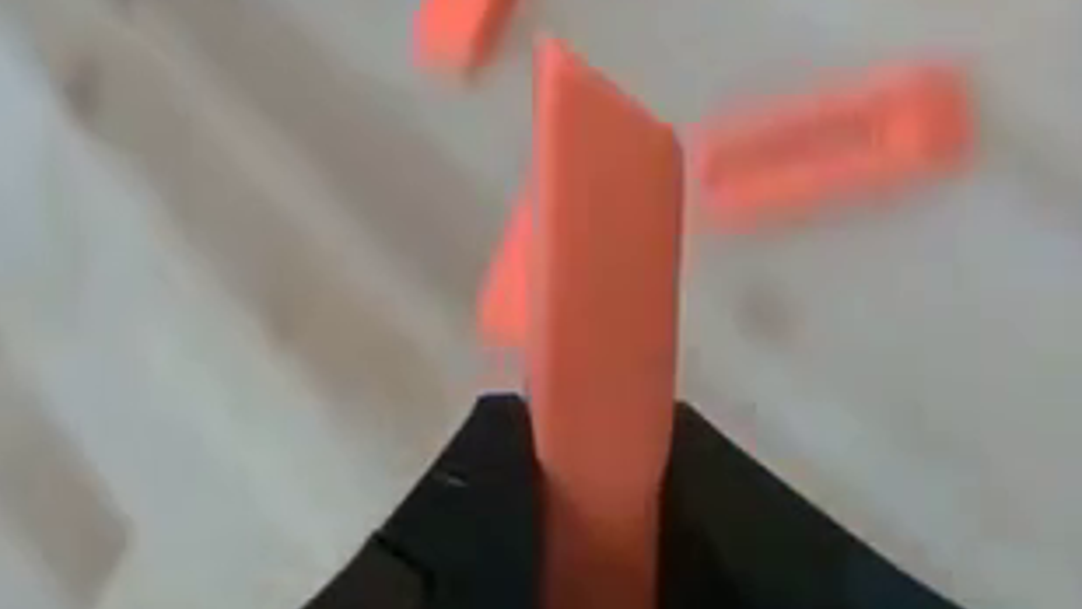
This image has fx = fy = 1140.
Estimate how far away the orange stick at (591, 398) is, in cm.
8.8
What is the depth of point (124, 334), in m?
0.376
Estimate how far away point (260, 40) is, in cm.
34.8
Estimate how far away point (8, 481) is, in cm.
40.5
